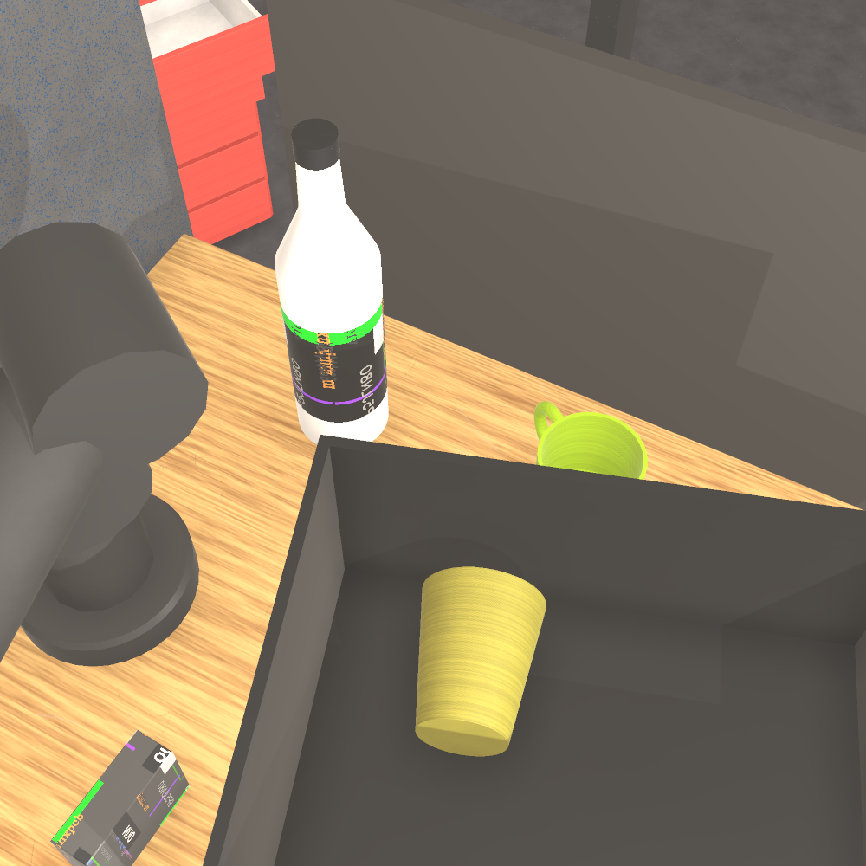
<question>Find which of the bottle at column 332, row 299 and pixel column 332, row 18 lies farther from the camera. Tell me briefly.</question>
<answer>Pixel column 332, row 18 is further.</answer>
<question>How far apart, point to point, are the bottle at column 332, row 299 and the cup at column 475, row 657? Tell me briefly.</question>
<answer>Around 26.4cm.</answer>
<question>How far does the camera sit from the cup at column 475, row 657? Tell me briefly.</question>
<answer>Its depth is about 77.3cm.</answer>
